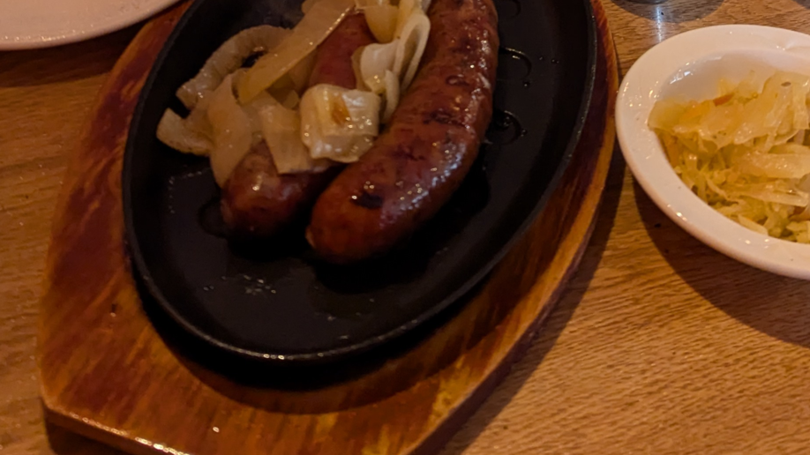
(1) So how far is the white onion piece at (294, 47) from the grilled sausage link at (421, 122), in centimetres? Digits only.
Solution: 8.2
(2) In the real world, how long is the white onion piece at (294, 47), in centimetres? Digits only.
Solution: 6.5
(3) From where the camera stands, is the wooden serving board or the shredded cabbage closer?
Solution: wooden serving board
